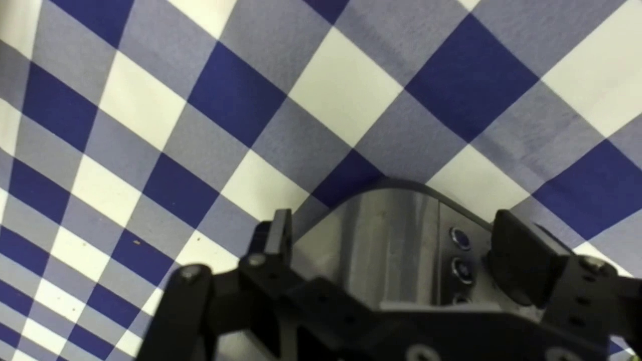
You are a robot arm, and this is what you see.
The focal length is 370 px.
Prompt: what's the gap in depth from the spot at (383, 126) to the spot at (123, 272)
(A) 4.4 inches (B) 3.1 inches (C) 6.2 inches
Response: (A) 4.4 inches

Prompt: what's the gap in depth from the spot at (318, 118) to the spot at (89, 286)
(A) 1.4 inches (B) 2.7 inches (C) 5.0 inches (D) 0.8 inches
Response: (C) 5.0 inches

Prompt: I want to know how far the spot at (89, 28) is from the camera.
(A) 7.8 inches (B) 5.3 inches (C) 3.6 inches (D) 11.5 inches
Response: (A) 7.8 inches

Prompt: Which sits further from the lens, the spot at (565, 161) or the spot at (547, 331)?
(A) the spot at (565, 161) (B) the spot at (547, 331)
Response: (A) the spot at (565, 161)

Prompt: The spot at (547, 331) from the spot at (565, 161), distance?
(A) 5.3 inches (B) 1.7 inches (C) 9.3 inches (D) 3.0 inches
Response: (A) 5.3 inches

